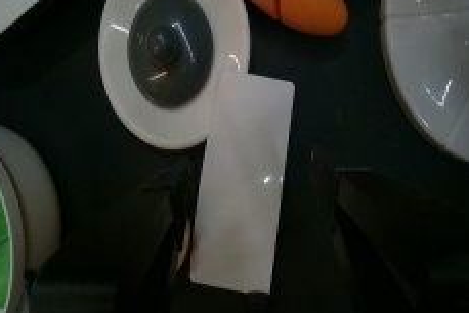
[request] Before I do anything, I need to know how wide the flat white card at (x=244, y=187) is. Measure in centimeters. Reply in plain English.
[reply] 5.2 cm, roughly.
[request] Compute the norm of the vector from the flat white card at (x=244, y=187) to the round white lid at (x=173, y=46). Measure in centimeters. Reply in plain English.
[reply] Just about 8.2 cm.
